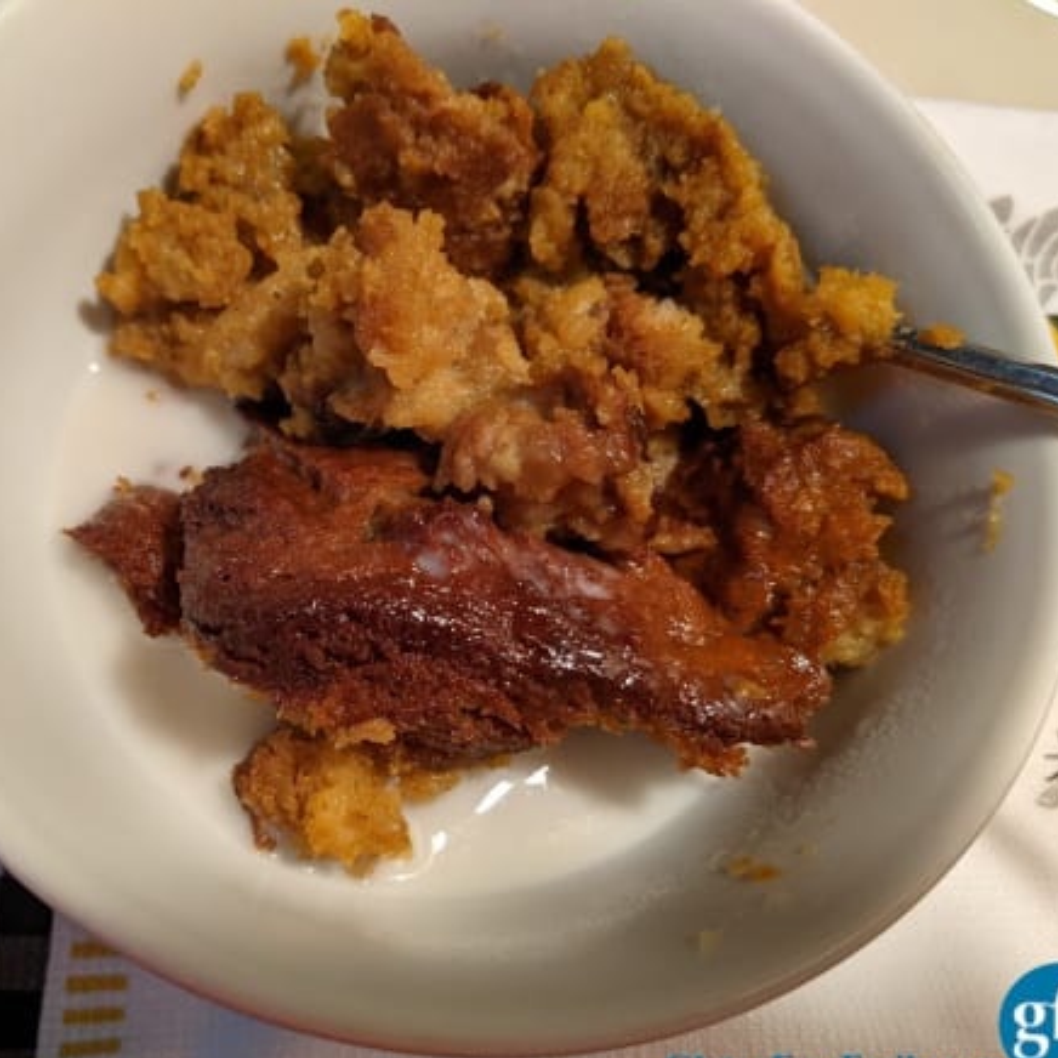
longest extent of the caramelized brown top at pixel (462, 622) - 7.9 centimeters
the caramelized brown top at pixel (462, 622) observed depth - 17.6 centimeters
